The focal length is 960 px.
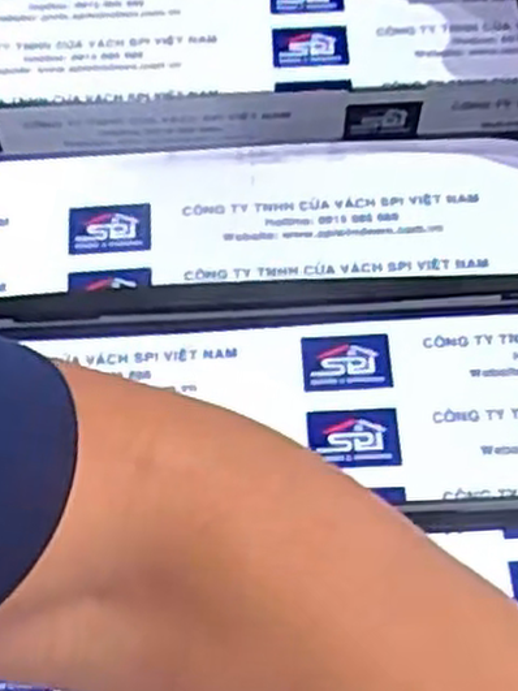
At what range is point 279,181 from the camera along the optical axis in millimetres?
528

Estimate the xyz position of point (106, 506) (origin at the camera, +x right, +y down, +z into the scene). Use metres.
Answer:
(-0.039, 0.042, 0.244)

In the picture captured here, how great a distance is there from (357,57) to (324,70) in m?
0.02

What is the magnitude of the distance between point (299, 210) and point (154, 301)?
0.09 metres

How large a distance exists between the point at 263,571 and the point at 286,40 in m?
0.40

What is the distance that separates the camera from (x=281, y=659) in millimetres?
262

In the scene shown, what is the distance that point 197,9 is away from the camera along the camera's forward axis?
0.59 m

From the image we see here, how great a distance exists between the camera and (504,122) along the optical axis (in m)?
0.59

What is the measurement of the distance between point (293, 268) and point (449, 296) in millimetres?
81

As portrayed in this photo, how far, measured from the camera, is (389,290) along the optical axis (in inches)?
19.85

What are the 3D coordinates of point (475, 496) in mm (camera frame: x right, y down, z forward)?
(100, 71, 449)

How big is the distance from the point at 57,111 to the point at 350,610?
40.2cm

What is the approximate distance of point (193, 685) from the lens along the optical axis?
0.874 feet

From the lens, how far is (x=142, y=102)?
573 mm

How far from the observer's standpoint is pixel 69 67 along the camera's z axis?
57.7cm

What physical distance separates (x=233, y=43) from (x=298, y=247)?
14.3 centimetres

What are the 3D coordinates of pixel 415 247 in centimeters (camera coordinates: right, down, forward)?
(8.1, -5.0, 51.3)

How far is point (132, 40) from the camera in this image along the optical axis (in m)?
0.59
